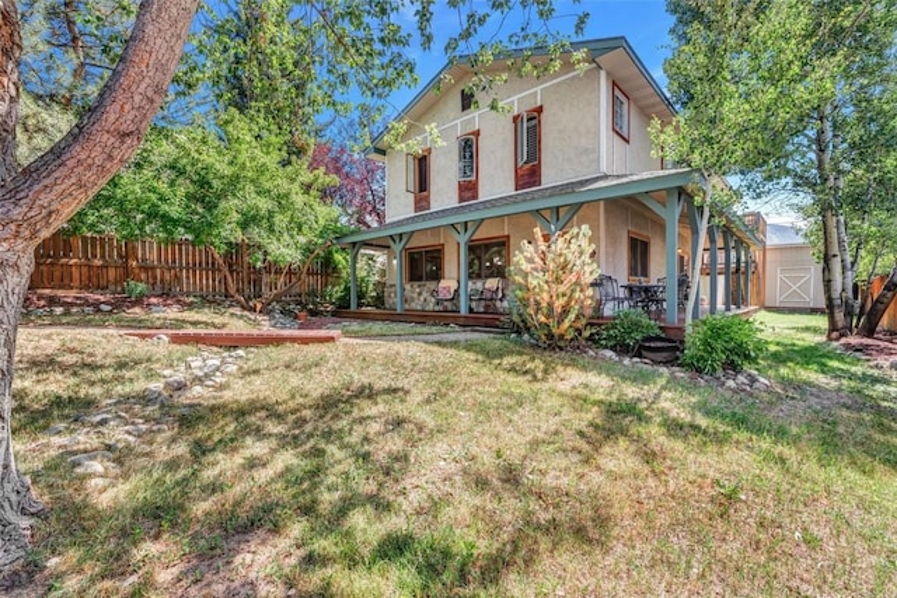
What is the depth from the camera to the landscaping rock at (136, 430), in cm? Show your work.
Opposite edges: (123, 430), (150, 428)
Actual span across the line of sight ≈ 21.3 cm
Apparent span = sqrt((150 - 123)^2 + (430 - 428)^2) = 27 px
Focal length ≈ 430 px
Distance = focal length * actual span / apparent span = 430 * 21.3 / 27 = 339.2 cm
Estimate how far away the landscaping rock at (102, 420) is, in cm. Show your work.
Opposite edges: (84, 422), (125, 415)
Actual span across the line of sight ≈ 34.2 cm
Apparent span = sqrt((125 - 84)^2 + (422 - 415)^2) = 42 px
Distance = focal length * actual span / apparent span = 430 * 34.2 / 42 = 350.1 cm
